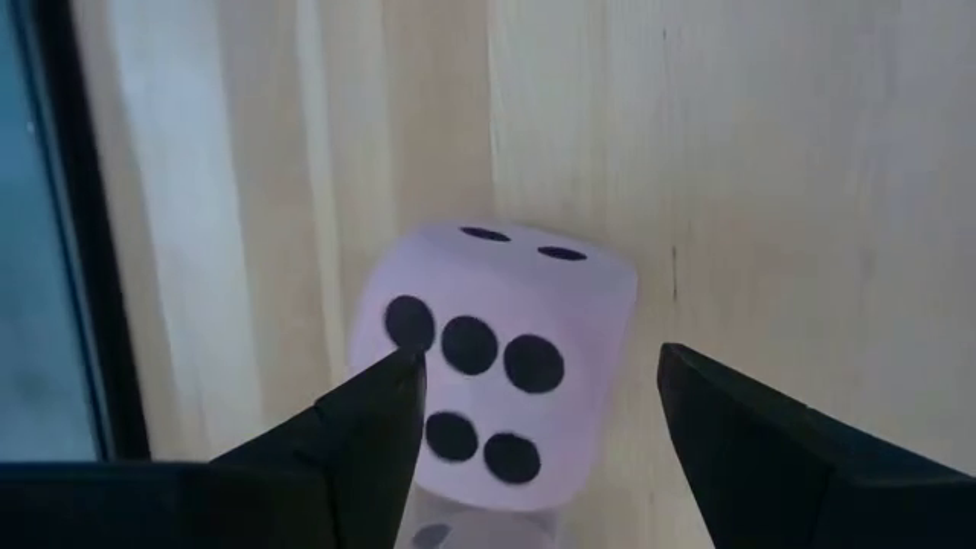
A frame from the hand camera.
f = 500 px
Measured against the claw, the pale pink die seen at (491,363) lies left.
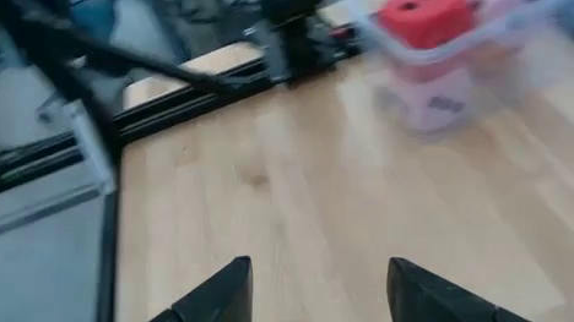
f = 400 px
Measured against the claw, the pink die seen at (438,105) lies right.
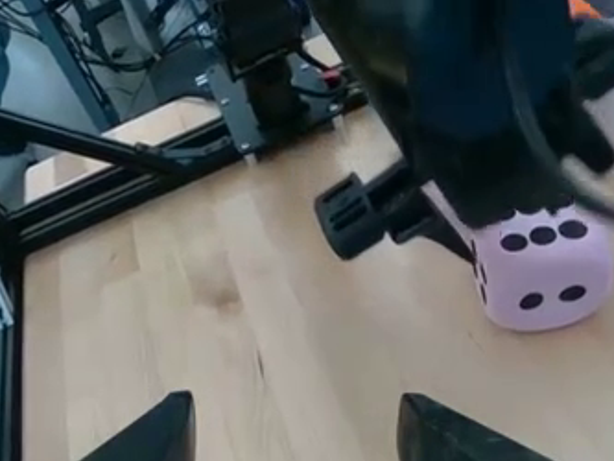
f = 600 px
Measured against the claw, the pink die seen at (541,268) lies right.
